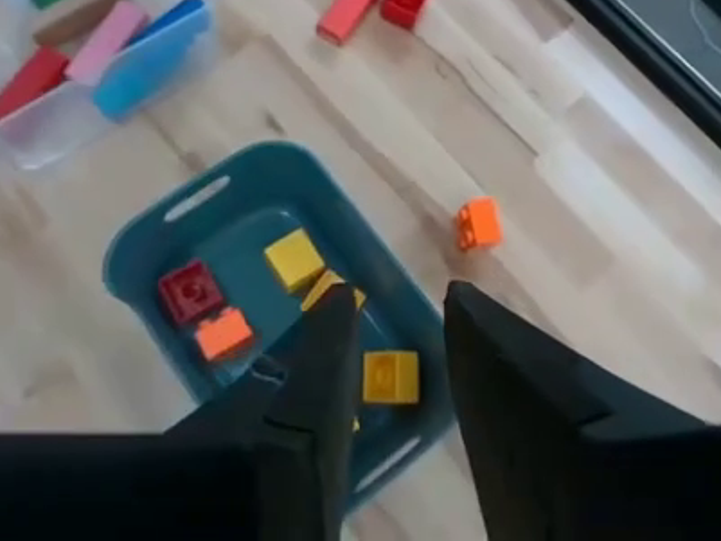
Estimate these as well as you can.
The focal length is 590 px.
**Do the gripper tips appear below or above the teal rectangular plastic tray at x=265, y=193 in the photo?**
Below.

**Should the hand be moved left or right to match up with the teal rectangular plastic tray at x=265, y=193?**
Left.

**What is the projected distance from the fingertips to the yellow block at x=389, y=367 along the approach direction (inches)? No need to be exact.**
9 in.

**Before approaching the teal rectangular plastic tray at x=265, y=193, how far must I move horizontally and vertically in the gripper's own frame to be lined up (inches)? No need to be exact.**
3 in left, 3 in down.

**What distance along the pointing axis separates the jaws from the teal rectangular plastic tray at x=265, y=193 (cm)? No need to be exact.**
29 cm.

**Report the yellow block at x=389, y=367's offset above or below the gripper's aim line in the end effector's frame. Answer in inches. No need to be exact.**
7 in down.

